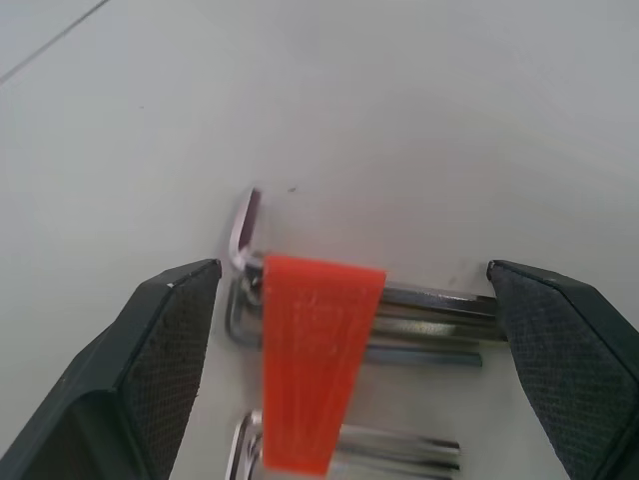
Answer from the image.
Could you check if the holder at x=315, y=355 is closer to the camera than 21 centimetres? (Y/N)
Y

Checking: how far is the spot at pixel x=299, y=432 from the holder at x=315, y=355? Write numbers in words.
two centimetres

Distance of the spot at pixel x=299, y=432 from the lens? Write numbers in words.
nine centimetres

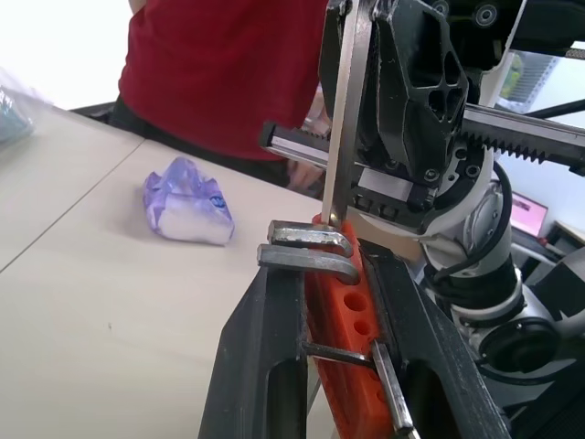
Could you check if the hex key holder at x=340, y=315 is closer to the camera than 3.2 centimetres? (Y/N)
N

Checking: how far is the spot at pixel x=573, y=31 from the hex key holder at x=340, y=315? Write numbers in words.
fourteen centimetres

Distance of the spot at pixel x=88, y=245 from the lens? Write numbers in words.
thirty-four centimetres

